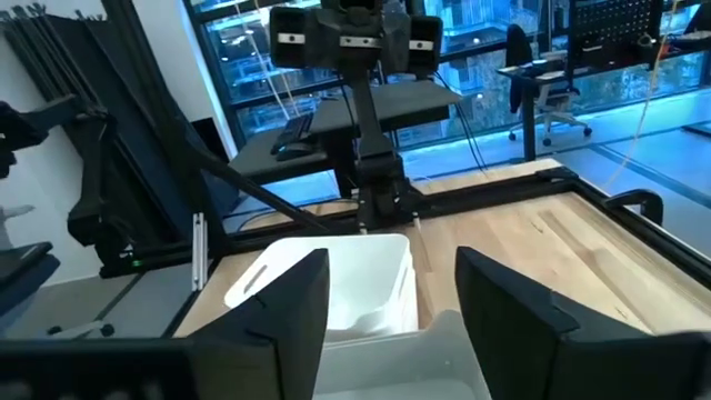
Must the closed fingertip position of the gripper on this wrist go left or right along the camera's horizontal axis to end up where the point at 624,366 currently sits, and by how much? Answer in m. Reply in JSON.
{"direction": "right", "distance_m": 0.023}

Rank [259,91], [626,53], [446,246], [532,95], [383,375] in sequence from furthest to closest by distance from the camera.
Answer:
[259,91]
[532,95]
[626,53]
[446,246]
[383,375]

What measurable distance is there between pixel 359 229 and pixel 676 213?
221.8 centimetres

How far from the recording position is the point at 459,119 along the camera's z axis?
3490mm

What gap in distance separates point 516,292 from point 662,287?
50.9 centimetres

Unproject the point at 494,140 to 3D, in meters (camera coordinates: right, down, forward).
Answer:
(1.267, -0.574, 3.453)

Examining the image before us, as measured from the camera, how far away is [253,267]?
0.451 metres

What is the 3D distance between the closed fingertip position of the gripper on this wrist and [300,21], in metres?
0.340

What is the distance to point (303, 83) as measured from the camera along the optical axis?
3.539 m

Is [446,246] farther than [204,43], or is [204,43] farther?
[204,43]

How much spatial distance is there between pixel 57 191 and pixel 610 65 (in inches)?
146.49

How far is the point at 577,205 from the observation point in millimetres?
653

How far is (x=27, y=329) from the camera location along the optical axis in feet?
7.347

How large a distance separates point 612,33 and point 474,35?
139.2cm

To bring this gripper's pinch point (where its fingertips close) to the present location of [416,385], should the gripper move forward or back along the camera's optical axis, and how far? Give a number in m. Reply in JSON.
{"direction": "forward", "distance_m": 0.239}

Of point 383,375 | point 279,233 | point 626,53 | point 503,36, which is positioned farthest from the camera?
point 503,36

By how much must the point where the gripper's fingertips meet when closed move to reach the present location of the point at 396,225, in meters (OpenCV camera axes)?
(0.056, 0.031, 0.619)

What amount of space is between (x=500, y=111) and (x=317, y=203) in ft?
10.018

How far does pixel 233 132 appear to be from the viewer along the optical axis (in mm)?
3771

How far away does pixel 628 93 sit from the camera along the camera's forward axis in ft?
10.889

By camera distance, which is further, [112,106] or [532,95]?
[532,95]

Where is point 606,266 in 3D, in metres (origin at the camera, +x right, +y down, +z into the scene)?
(0.338, 0.091, 0.497)

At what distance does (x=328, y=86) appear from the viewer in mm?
3522

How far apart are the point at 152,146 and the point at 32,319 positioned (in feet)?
4.562

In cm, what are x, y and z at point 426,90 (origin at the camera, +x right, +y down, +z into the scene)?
(23.0, -40.0, 131.1)

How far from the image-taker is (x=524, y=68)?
2.668 metres

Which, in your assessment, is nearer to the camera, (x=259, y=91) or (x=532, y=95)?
(x=532, y=95)
